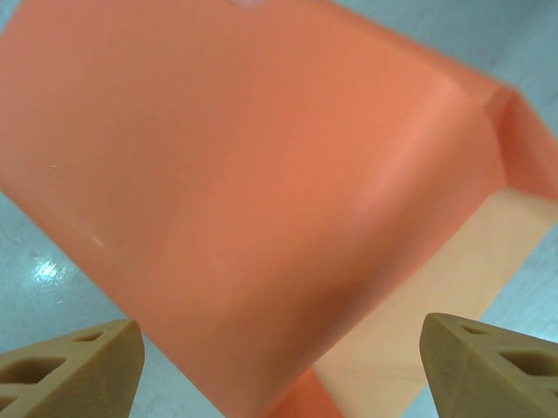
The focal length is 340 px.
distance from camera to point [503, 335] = 7.5 cm
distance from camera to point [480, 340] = 7.3 cm
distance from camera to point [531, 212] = 17.3 cm
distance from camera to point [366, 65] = 11.9 cm
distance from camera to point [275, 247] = 12.1 cm
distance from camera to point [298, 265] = 11.9 cm
